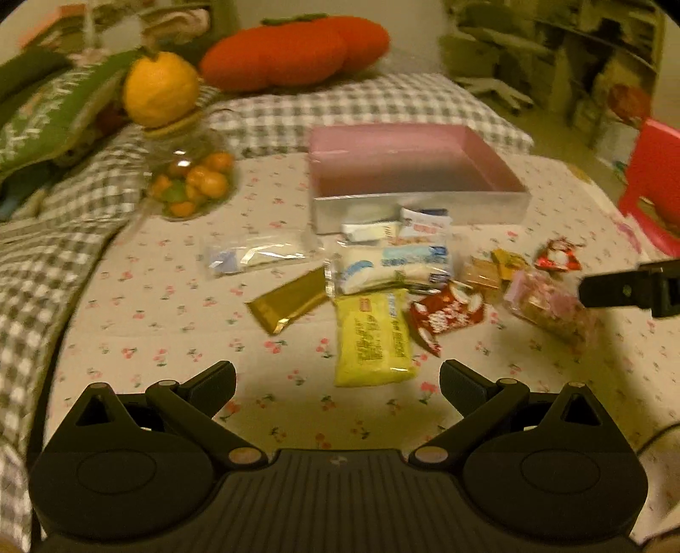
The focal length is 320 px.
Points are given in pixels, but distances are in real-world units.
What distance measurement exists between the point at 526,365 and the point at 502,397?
0.603 ft

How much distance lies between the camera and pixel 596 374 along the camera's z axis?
20.9cm

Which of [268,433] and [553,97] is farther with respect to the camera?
[553,97]

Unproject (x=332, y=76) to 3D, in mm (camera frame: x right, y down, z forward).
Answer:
(-7, -384, 479)

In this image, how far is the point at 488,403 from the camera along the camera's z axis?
79mm

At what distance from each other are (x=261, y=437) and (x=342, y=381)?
74 millimetres

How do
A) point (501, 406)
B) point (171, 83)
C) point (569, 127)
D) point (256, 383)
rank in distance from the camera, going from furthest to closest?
1. point (569, 127)
2. point (171, 83)
3. point (256, 383)
4. point (501, 406)

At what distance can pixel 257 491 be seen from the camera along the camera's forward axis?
48mm

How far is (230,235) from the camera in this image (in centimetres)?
35.2

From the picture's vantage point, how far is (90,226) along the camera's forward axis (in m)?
0.321

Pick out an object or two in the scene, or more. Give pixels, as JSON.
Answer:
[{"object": "grey checked blanket", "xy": [64, 204]}]

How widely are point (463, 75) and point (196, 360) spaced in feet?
8.191

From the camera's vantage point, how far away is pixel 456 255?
0.868 feet

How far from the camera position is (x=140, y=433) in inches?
2.32

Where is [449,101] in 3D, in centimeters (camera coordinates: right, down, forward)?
(19.6, -32.6, 45.5)

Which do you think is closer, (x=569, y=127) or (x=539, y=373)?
(x=539, y=373)

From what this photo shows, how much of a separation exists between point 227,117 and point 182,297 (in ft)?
1.041

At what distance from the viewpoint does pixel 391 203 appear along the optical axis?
30.9 cm
